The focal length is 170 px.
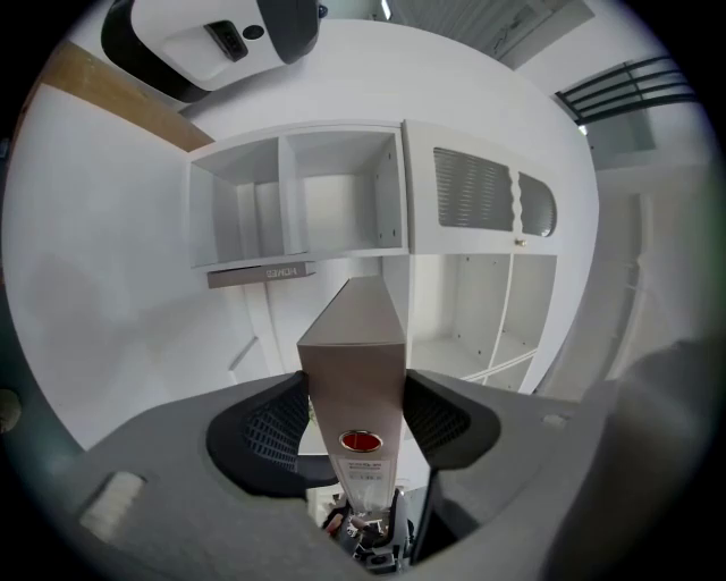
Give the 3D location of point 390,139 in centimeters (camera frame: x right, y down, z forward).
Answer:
(6.8, -35.1, 32.1)

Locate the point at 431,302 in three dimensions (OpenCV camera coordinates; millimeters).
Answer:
(289, 55, 677)

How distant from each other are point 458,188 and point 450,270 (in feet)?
1.255

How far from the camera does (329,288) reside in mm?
625

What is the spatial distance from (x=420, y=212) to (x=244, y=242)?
1.892ft

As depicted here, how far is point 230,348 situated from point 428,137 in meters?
0.787

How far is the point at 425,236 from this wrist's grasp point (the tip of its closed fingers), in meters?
0.316

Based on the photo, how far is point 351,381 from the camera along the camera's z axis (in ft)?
0.277

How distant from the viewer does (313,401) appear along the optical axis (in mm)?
88

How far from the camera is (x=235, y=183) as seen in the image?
44.7 cm

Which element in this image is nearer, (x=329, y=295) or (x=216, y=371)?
(x=216, y=371)

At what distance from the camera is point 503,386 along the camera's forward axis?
0.686 m

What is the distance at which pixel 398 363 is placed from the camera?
0.267 ft

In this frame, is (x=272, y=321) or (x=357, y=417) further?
(x=272, y=321)

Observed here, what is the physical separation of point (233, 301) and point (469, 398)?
64.3cm

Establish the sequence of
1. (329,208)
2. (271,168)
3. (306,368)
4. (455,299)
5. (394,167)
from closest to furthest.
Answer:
(306,368)
(394,167)
(271,168)
(329,208)
(455,299)

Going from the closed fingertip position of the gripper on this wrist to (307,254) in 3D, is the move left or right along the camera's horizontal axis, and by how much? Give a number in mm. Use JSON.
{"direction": "left", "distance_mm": 120}

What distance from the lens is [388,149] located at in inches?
13.68

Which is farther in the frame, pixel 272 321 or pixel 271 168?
pixel 272 321

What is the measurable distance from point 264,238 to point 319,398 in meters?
0.603

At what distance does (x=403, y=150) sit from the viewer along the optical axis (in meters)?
0.314

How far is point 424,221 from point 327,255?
21.9 centimetres

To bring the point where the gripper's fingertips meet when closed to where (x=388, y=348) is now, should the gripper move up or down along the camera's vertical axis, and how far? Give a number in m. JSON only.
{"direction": "up", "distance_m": 0.024}

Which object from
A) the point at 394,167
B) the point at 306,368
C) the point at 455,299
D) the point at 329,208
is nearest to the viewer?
the point at 306,368

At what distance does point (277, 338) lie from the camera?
2.103ft

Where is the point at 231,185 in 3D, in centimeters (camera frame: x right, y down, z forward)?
(-43.6, -34.9, 44.2)

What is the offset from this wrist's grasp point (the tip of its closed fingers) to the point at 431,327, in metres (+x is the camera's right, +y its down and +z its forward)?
(0.296, 0.114, 0.596)
